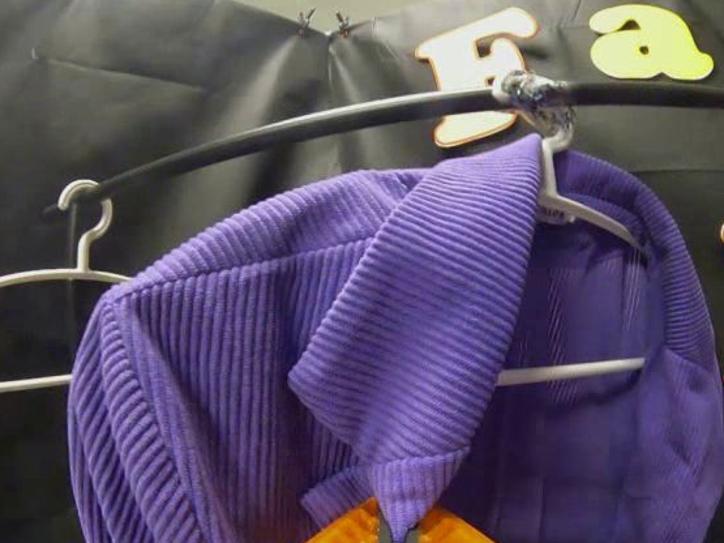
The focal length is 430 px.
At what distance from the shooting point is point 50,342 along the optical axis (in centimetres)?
44.4

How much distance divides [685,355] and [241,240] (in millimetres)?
234

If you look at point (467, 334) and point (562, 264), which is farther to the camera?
point (562, 264)

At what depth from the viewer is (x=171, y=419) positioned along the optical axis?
0.340 ft

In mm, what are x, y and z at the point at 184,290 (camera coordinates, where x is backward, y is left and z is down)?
(-115, 53, 6)

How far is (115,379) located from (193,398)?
0.083ft

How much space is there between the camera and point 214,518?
0.314ft

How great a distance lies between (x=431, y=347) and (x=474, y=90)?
0.571ft

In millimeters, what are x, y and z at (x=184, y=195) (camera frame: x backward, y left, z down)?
(-619, 286, -142)

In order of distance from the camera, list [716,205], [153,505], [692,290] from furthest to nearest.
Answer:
[716,205]
[692,290]
[153,505]

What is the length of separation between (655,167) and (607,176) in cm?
43.8

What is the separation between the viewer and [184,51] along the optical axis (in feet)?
2.03

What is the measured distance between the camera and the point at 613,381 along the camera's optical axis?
20.1cm

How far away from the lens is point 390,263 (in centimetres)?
11.6

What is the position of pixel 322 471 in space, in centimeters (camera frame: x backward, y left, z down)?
(-13.1, 1.5, 8.0)

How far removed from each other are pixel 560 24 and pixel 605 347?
29.51 inches

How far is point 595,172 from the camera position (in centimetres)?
19.9

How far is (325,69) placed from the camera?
903 mm

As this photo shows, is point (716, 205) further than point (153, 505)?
Yes

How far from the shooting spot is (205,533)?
0.09 meters

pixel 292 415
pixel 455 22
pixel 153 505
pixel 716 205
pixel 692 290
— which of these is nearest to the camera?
pixel 153 505

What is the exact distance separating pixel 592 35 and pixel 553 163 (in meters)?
0.64

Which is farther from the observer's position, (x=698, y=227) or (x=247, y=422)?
(x=698, y=227)
